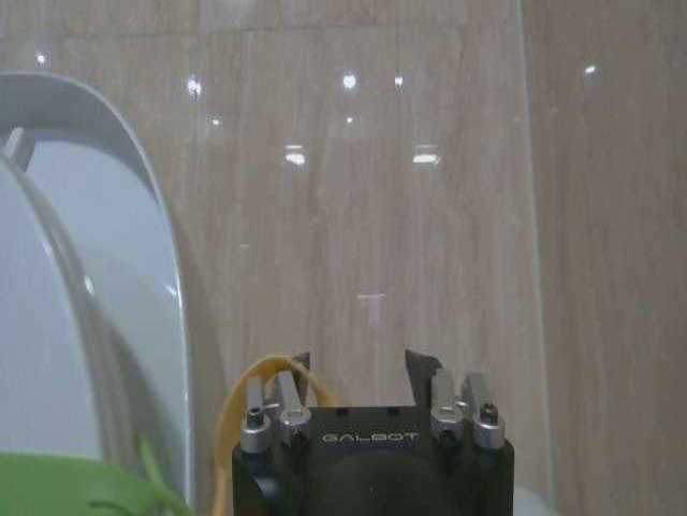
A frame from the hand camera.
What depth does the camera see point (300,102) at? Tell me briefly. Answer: The camera's distance to point (300,102) comes out to 45.5 cm.
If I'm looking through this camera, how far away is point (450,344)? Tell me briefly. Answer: The camera is separated from point (450,344) by 39.3 cm.
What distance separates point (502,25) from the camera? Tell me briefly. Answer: From the lens, point (502,25) is about 47.0 cm away.
